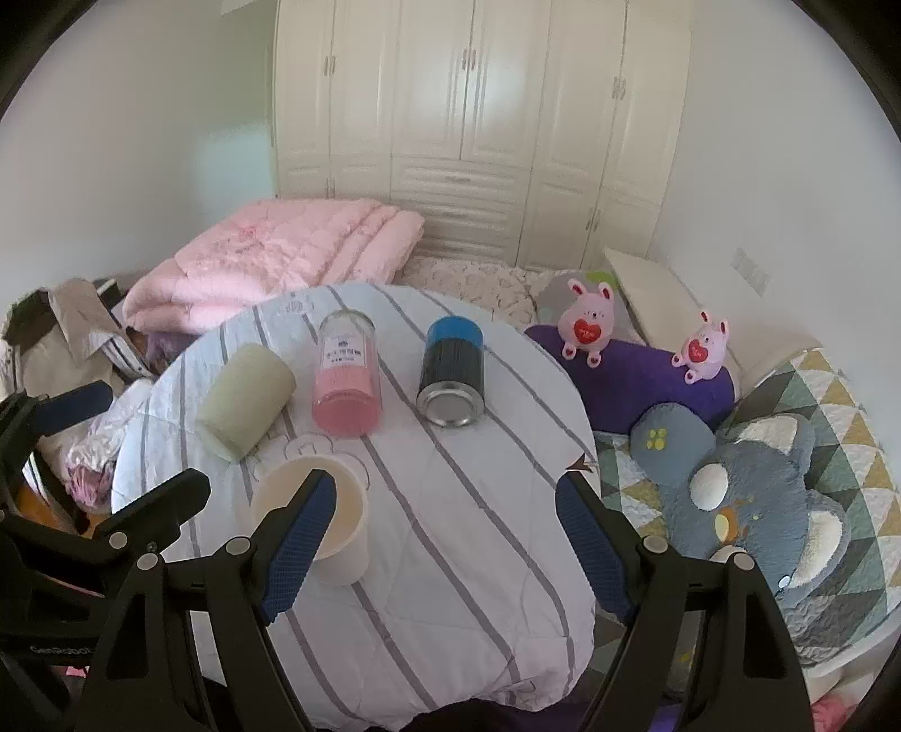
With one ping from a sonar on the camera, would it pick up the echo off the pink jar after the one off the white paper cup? yes
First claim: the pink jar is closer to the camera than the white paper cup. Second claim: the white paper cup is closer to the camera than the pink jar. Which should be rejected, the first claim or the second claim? the first claim
